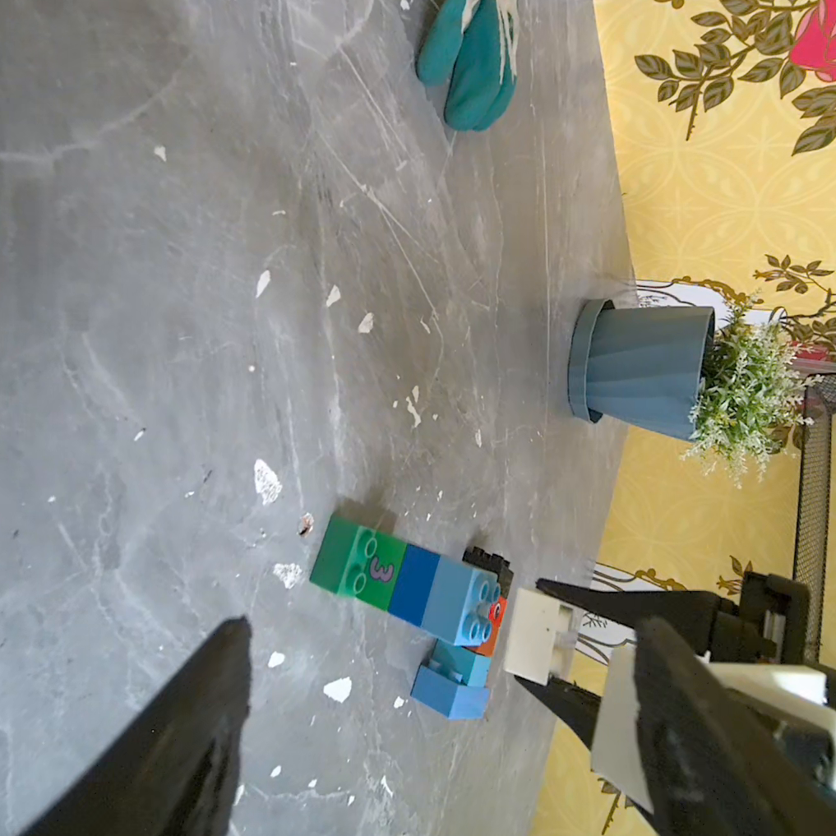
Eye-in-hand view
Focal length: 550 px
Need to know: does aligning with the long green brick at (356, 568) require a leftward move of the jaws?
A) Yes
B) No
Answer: A
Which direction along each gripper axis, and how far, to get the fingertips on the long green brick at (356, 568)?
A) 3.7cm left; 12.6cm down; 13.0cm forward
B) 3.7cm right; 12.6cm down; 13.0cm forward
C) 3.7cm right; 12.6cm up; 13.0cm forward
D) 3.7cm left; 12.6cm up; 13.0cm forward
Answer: A
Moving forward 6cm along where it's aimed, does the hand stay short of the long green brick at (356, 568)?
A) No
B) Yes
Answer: B
